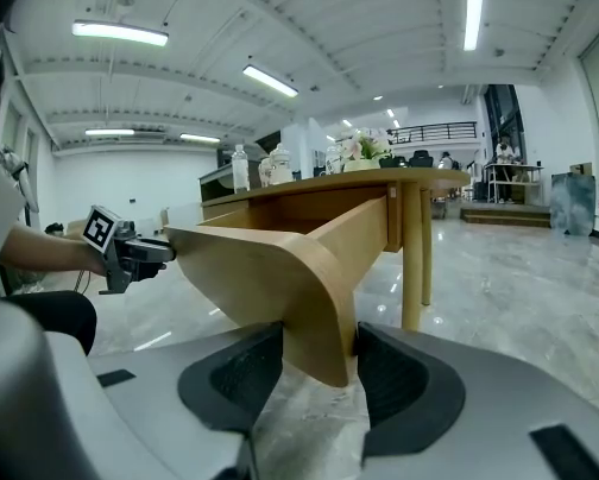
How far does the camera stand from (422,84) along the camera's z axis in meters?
2.287

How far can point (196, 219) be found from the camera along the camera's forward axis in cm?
224.9

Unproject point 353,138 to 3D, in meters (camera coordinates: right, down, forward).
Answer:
(0.148, -0.291, 0.454)

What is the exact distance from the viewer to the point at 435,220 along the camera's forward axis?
254.5cm

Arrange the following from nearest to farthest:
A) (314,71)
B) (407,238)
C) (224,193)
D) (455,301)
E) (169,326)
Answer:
(407,238) → (455,301) → (169,326) → (224,193) → (314,71)

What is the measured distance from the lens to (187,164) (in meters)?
5.162

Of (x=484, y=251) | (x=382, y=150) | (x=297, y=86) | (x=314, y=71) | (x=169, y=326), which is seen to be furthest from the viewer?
(x=297, y=86)

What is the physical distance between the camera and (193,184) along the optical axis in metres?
5.418

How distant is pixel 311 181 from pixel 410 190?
0.167m

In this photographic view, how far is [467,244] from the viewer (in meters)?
1.166

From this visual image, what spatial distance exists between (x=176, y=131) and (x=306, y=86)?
382.3 cm

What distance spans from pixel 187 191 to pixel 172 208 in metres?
3.184

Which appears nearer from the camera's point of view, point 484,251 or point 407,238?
point 407,238

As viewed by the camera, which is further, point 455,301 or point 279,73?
point 279,73

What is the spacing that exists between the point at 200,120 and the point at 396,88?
4792mm

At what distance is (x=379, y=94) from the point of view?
2862 mm

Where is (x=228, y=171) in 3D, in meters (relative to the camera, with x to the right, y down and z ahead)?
(-0.552, -0.521, 1.308)

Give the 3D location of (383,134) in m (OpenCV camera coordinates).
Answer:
(0.245, -0.320, 0.456)

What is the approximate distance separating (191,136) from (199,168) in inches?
54.14

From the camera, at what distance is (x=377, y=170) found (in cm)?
21.9

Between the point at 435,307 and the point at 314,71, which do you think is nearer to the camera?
the point at 435,307

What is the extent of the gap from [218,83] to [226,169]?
9.808ft

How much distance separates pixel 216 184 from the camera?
172.9cm
